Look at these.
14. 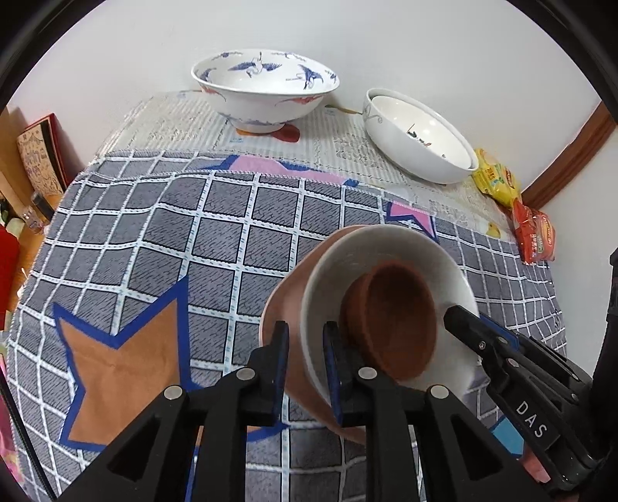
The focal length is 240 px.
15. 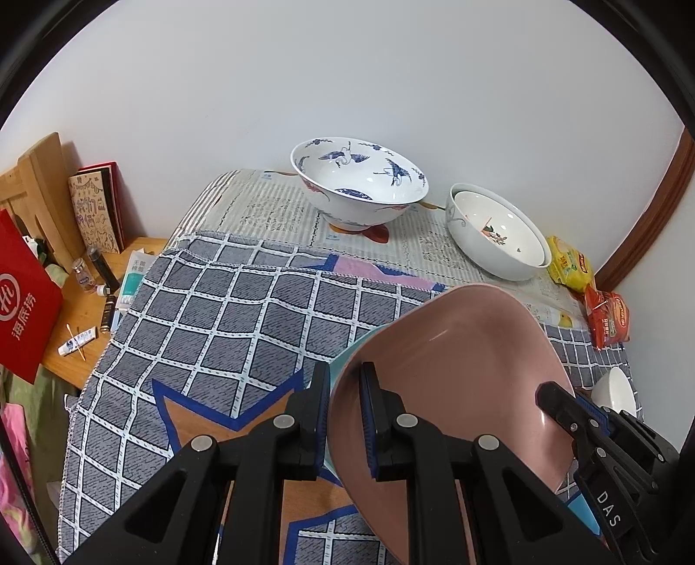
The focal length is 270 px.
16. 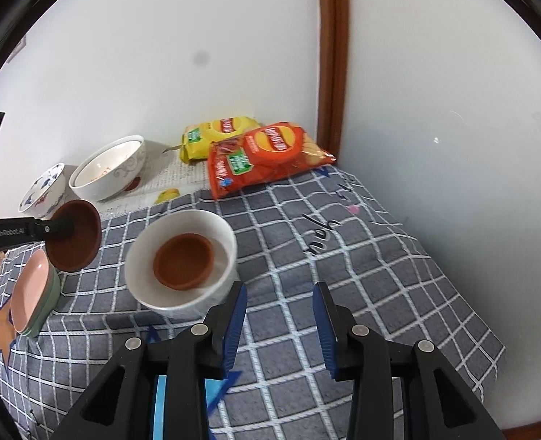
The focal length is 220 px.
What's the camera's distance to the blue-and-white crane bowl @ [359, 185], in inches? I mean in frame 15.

15.2 inches

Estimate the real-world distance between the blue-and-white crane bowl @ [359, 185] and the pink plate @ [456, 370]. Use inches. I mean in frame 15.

13.0 inches

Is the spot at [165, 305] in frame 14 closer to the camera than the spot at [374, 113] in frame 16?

yes

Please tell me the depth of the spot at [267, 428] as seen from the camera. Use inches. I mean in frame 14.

5.3 inches

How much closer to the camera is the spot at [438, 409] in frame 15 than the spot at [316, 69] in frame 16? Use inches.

13.4 inches

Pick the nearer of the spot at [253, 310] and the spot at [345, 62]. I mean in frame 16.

the spot at [253, 310]

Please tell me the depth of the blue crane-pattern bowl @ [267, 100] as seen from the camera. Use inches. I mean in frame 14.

7.3 inches

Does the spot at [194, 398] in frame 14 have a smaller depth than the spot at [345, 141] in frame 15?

yes

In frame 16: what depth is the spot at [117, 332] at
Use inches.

7.6 inches

